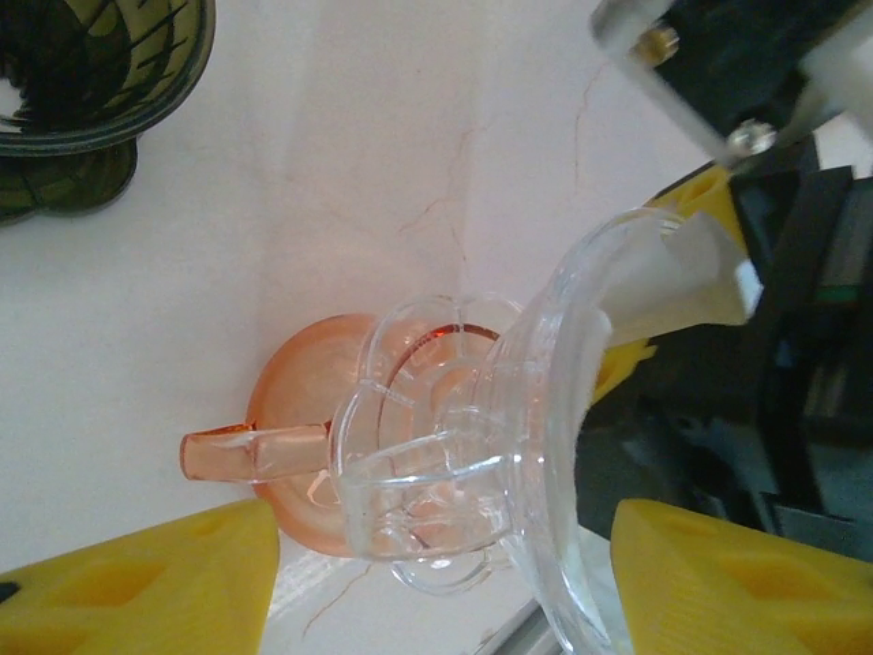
Q1. which way in the cam pic up or down so the jaws face the dark green ribbed bowl seen at x=96, y=68
Answer in JSON.
A1. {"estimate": "up"}

Q2. Align with the dark green ribbed bowl seen at x=96, y=68: left or right? Answer in JSON.
A2. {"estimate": "left"}

Q3. Tell me how much farther the gripper must advance to line up with the dark green ribbed bowl seen at x=96, y=68. Measure in cm. Answer in JSON.
A3. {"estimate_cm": 12.9}

